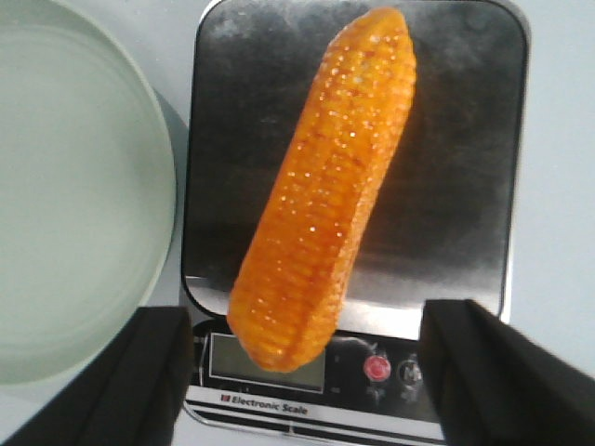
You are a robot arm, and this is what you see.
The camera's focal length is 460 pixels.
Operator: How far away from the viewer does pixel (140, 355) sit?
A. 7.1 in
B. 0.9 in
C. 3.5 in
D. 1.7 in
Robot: C
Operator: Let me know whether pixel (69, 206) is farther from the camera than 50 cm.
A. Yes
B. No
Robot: B
